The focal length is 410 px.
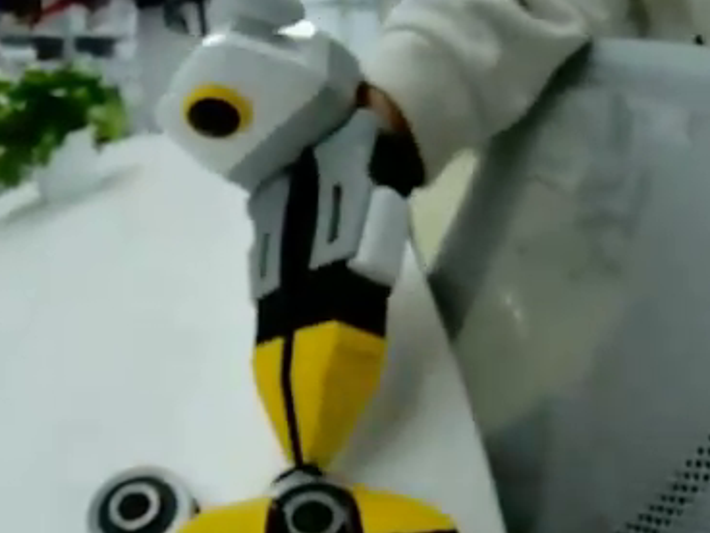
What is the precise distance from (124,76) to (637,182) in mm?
4513

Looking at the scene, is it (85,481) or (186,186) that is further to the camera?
(186,186)

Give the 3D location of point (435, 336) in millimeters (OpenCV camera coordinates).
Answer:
(46, 39, 228)

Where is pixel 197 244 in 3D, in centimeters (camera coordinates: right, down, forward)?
(-14.8, -2.3, 36.9)

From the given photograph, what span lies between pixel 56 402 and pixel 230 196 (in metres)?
0.37

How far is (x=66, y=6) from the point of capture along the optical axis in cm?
222.8

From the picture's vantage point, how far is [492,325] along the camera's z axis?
234 millimetres

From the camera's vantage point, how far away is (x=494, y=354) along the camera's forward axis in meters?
0.22

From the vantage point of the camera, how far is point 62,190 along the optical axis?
2.102 feet

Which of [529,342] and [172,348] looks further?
[172,348]

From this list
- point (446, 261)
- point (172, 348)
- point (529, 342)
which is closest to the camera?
point (529, 342)

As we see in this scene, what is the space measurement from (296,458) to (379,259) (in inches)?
2.91

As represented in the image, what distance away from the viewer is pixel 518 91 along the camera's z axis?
0.707 ft

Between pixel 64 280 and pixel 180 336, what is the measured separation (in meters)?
0.18

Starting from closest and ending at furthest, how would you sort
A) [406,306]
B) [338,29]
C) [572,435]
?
[572,435], [406,306], [338,29]

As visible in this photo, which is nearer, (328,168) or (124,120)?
(328,168)

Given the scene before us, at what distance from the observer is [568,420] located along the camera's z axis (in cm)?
16.0

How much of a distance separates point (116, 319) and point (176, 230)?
173mm

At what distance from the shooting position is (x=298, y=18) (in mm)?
147

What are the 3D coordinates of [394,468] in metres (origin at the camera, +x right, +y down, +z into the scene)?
(0.018, 0.080, 0.149)

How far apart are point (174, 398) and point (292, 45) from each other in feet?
0.57

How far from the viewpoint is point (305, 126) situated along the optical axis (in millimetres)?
162

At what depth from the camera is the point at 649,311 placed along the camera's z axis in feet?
0.45
